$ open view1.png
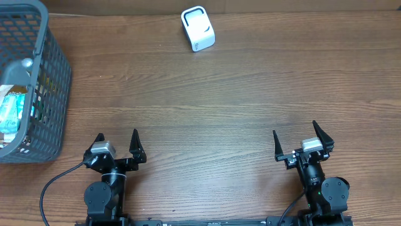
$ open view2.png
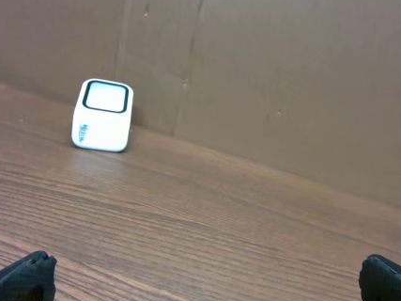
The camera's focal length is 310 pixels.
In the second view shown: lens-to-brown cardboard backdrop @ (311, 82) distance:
0.56 meters
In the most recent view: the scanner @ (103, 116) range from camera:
0.51 meters
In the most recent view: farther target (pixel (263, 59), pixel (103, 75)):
Pixel (103, 75)
